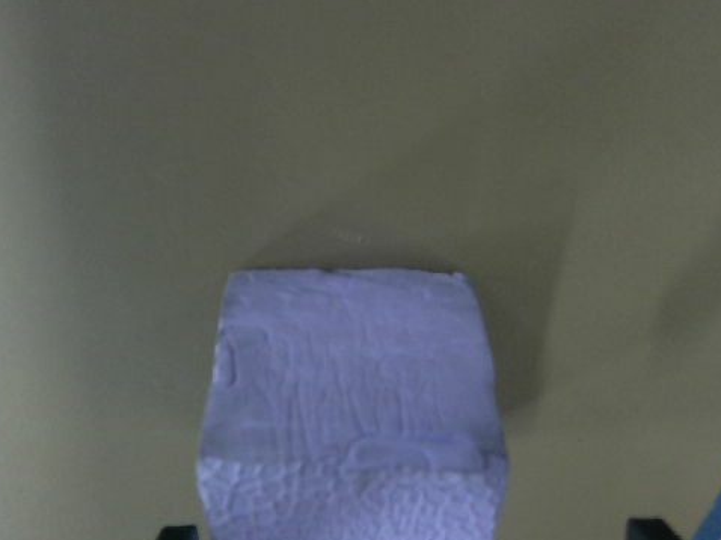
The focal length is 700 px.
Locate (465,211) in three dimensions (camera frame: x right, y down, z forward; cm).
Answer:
(2.5, -1.4, 16.4)

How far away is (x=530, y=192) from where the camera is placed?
161 mm

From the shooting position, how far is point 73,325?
180 mm

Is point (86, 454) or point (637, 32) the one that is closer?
point (637, 32)

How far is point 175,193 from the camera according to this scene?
161mm

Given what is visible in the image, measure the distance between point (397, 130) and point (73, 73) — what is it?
70 mm

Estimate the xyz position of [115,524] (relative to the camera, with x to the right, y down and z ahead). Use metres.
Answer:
(-0.078, 0.081, 0.219)

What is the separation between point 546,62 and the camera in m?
0.15

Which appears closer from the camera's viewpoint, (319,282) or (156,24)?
(156,24)

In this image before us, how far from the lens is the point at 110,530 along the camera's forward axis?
0.22 metres

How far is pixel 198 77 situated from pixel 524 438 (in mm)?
132

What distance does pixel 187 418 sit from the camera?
19.7 cm

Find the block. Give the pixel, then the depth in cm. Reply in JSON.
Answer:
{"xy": [349, 457], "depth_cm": 11.9}

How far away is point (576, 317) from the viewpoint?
17.9 centimetres

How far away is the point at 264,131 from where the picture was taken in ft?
0.50

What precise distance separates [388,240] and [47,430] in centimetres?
11.4

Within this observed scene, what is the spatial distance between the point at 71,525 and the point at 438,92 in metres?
0.18
